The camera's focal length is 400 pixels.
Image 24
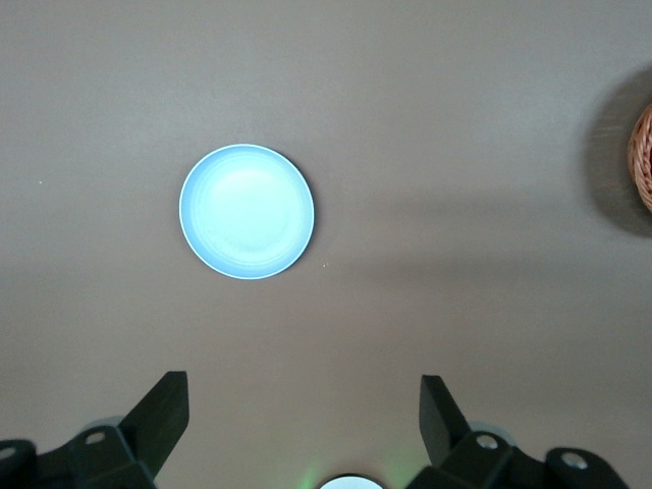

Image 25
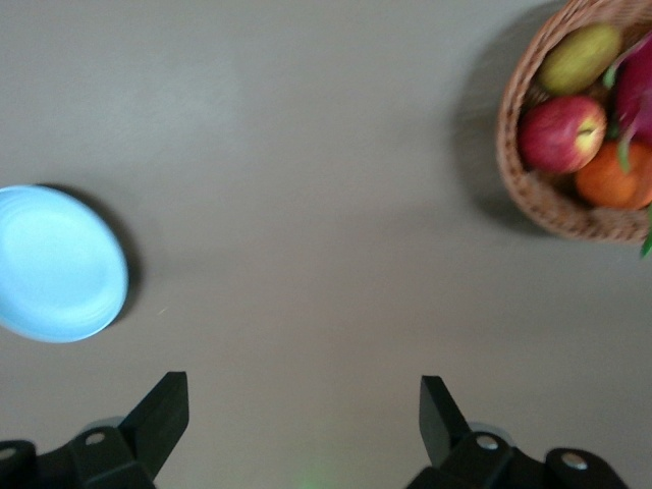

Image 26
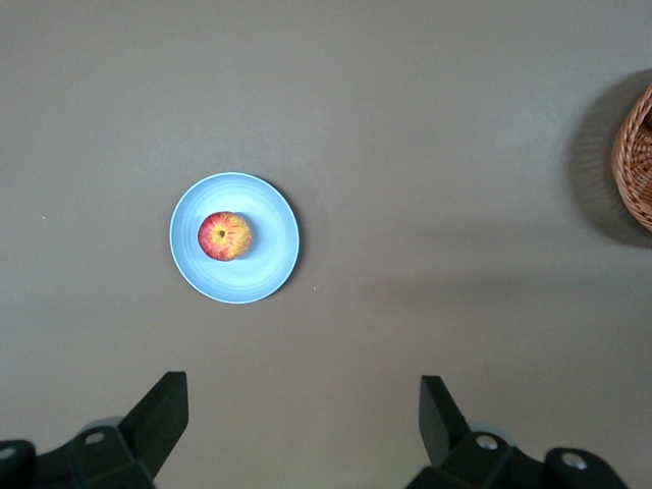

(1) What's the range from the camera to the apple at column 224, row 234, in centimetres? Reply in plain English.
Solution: 55.7 centimetres or so.
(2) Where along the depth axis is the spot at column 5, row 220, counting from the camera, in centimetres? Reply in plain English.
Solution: It's about 63.9 centimetres away.
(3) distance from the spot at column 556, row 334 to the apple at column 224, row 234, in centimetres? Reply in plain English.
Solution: 52.5 centimetres or so.
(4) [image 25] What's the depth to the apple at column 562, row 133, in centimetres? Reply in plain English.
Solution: Close to 35.7 centimetres.
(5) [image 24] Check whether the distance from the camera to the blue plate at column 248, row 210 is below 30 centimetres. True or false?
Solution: False
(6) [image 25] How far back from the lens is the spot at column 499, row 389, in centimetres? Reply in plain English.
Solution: Close to 54.0 centimetres.
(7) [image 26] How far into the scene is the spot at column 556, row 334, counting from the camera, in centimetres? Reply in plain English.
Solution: Somewhere near 60.7 centimetres.
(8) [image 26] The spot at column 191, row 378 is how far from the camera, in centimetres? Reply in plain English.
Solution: The depth is 66.0 centimetres.
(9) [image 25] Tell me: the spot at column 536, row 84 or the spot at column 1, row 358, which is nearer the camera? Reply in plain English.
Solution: I'd say the spot at column 536, row 84.
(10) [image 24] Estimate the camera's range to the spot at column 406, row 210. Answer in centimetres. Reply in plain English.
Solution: Depth: 59.3 centimetres.
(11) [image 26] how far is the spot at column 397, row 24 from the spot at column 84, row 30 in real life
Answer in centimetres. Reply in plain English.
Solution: Close to 46.4 centimetres.
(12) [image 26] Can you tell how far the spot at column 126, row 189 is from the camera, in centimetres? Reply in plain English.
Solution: Maybe 61.8 centimetres.
